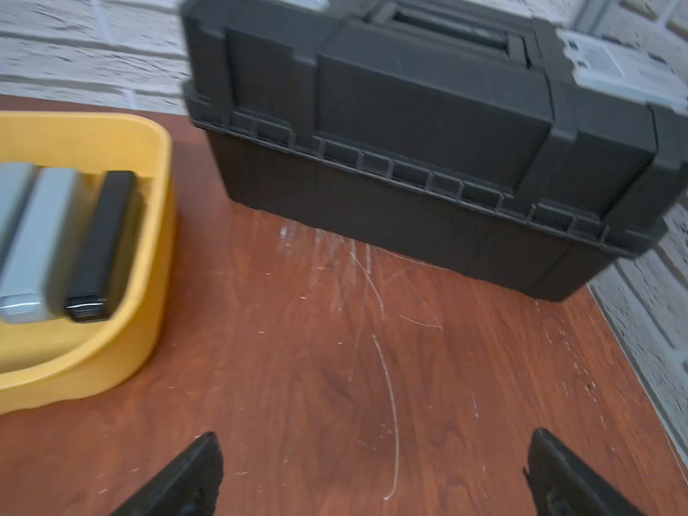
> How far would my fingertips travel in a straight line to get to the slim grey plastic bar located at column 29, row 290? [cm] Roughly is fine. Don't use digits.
Twenty-nine centimetres.
